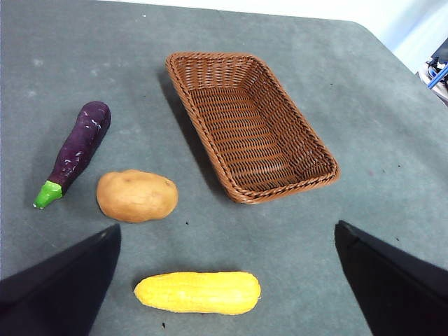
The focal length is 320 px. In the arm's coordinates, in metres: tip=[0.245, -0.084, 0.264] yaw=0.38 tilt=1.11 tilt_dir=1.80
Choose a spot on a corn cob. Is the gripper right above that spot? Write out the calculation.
Corn cob: pixel (197, 293)
Where the gripper would land: below the picture
Gap right in the picture ≈ 0.030 m
Gap up in the picture ≈ 0.054 m
Picture right, in the arm's axes = (cos(yaw), sin(yaw)) = (cos(0.38), sin(0.38)) = (0.929, 0.371)
Picture up, in the arm's axes = (-sin(yaw), cos(yaw)) = (-0.371, 0.929)
Move = gap right * picture right + gap up * picture up = 0.030 * (0.929, 0.371) + 0.054 * (-0.371, 0.929) = (0.008, 0.061) m
Target = tip + move = (0.245, -0.084) + (0.008, 0.061) = (0.253, -0.023) m
Distance to move = sqrt(0.008^2 + 0.061^2) = 0.062 m
Lined up (within 0.02 m)? 0.062 >= 0.02, so no
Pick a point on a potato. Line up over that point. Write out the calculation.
Potato: pixel (137, 197)
Where the gripper would land: below the picture
Gap right in the picture ≈ -0.049 m
Gap up in the picture ≈ 0.144 m
Picture right, in the arm's axes = (cos(yaw), sin(yaw)) = (cos(0.38), sin(0.38)) = (0.929, 0.371)
Picture up, in the arm's axes = (-sin(yaw), cos(yaw)) = (-0.371, 0.929)
Move = gap right * picture right + gap up * picture up = -0.049 * (0.929, 0.371) + 0.144 * (-0.371, 0.929) = (-0.099, 0.116) m
Target = tip + move = (0.245, -0.084) + (-0.099, 0.116) = (0.146, 0.032) m
Distance to move = sqrt((-0.099)^2 + 0.116^2) = 0.153 m
Lined up before the move (within 0.02 m)? 0.153 >= 0.02, so no
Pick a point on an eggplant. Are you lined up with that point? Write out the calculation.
Eggplant: pixel (75, 152)
Where the gripper would land: below the picture
Gap right in the picture ≈ -0.131 m
Gap up in the picture ≈ 0.202 m
Picture right, in the arm's axes = (cos(yaw), sin(yaw)) = (cos(0.38), sin(0.38)) = (0.929, 0.371)
Picture up, in the arm's axes = (-sin(yaw), cos(yaw)) = (-0.371, 0.929)
Move = gap right * picture right + gap up * picture up = -0.131 * (0.929, 0.371) + 0.202 * (-0.371, 0.929) = (-0.197, 0.139) m
Target = tip + move = (0.245, -0.084) + (-0.197, 0.139) = (0.048, 0.055) m
Distance to move = sqrt((-0.197)^2 + 0.139^2) = 0.241 m
Lined up (within 0.02 m)? 0.241 >= 0.02, so no
